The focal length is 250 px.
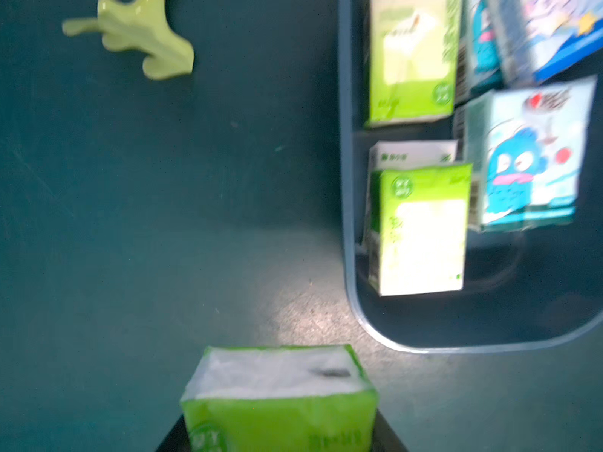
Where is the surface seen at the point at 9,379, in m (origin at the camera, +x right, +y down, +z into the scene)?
(-0.307, 0.151, 0.238)

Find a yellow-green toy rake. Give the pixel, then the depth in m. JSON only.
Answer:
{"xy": [140, 35], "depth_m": 0.175}

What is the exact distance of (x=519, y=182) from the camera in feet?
0.508

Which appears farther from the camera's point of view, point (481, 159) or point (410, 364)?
point (410, 364)

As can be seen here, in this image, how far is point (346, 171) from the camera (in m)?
0.144

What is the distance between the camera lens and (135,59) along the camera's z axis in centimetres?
18.8

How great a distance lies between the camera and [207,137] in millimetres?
198

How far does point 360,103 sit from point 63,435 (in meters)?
0.430

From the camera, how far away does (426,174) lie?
0.501 feet

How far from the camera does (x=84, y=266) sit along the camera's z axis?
0.709ft

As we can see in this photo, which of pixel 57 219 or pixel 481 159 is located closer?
pixel 481 159

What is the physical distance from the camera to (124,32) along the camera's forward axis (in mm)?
176

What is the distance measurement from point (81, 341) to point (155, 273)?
0.109 metres

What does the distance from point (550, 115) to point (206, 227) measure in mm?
234

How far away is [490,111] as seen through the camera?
0.152 m

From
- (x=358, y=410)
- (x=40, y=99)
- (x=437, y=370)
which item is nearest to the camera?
(x=358, y=410)

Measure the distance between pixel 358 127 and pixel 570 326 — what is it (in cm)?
18.2

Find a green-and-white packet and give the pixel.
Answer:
[279,394]

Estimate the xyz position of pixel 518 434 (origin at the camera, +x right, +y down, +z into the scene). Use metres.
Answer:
(0.214, 0.192, 0.252)
